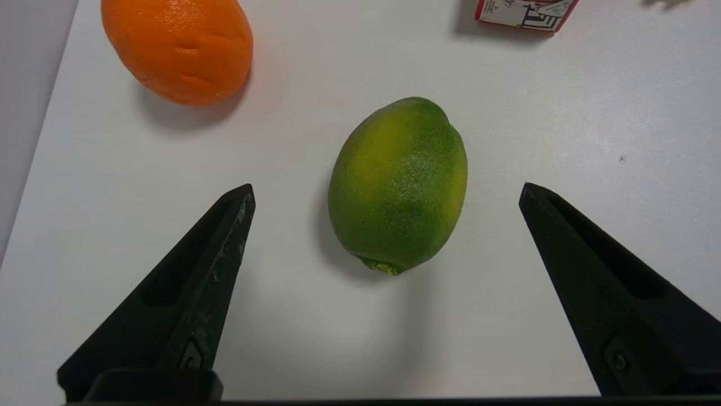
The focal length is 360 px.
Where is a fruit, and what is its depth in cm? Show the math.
Location: (396, 189)
Edge pixels: (337, 158), (461, 209)
Size in pixels = √((461 - 337)² + (209 - 158)²) = 134 px
Actual size ≈ 6.1 cm
Distance = focal length · actual size / size in pixels = 360 · 6.1 / 134 = 16.4 cm
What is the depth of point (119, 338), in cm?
6.6
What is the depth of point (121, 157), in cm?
25.5
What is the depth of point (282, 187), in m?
0.230
